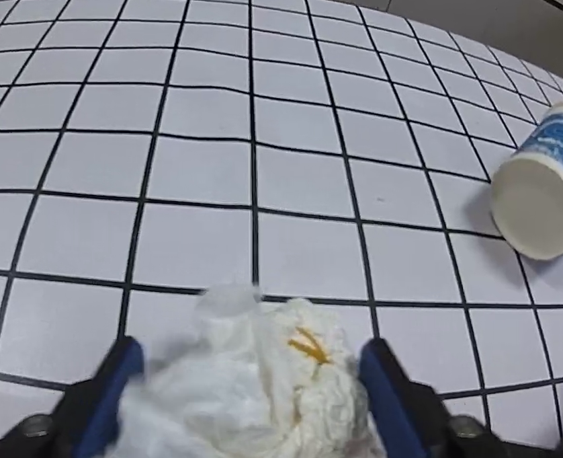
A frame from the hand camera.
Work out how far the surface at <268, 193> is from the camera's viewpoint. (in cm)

18.2 cm

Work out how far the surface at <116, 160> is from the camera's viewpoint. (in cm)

17.5 cm

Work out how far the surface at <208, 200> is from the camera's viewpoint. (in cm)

17.3 cm

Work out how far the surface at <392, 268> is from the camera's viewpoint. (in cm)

17.4 cm

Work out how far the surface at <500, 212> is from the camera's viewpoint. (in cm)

18.2 cm

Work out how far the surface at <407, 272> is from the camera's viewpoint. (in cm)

17.5 cm

